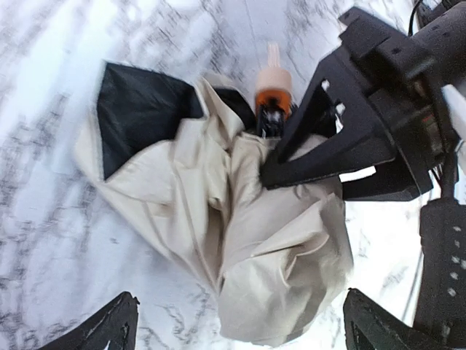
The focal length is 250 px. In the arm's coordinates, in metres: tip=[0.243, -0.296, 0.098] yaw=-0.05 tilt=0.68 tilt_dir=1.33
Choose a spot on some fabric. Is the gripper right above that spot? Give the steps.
Fabric: at (271, 251)
Where the gripper would land: (237, 303)
Error right in the picture: about 0.013 m
Error up in the picture: about 0.025 m
Picture right, in the arm's axes = (cos(yaw), sin(yaw)) = (cos(-0.05), sin(-0.05)) = (0.999, -0.050)
Picture up, in the arm's axes = (-sin(yaw), cos(yaw)) = (0.050, 0.999)
Move = error right * picture right + error up * picture up = 0.013 * (0.999, -0.050) + 0.025 * (0.050, 0.999) = (0.014, 0.024) m
Target = tip + move = (0.243, -0.296) + (0.014, 0.024) = (0.257, -0.272) m
Length of the move = sqrt(0.014^2 + 0.024^2) = 0.028 m
Lined up (within 0.02 m)? 0.028 >= 0.02, so no
